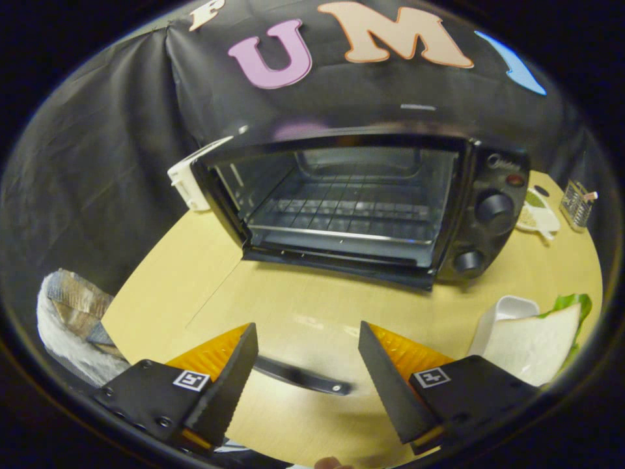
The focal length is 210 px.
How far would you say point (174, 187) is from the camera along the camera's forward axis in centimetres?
69.2

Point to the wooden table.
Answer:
(178, 287)

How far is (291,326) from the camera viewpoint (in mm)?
232

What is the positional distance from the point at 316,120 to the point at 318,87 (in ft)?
1.574

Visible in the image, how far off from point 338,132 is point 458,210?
121 mm

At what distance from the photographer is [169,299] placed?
304mm

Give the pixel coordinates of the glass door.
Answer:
[307,312]

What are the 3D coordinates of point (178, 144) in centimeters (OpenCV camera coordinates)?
(-54.2, -42.4, 66.8)

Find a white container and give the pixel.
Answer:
(503, 312)

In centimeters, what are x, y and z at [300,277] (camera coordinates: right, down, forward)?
(-1.7, 6.8, 28.8)

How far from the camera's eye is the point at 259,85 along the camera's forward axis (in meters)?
0.555

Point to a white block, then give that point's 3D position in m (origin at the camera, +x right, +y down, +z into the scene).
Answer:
[187,182], at (-0.319, -0.156, 0.468)

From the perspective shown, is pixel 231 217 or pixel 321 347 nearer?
pixel 321 347

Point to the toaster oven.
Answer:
(360, 208)

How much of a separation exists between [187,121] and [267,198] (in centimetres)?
76.0

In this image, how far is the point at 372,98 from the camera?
1.605 feet

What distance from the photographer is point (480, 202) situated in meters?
0.128

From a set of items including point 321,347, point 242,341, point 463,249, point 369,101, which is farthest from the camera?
point 369,101

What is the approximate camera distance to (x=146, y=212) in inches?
23.58

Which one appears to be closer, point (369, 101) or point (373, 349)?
point (373, 349)

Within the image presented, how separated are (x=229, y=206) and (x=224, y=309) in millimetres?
167

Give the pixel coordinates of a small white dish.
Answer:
(538, 217)

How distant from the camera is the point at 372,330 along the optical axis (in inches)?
4.84
